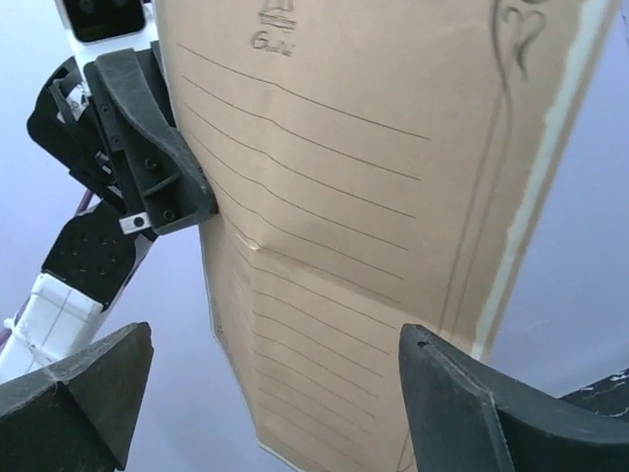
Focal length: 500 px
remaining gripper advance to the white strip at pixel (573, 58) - 2.0 centimeters.
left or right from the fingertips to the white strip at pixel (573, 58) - Right.
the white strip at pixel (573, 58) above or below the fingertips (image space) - Above.
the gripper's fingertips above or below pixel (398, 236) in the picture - Below.
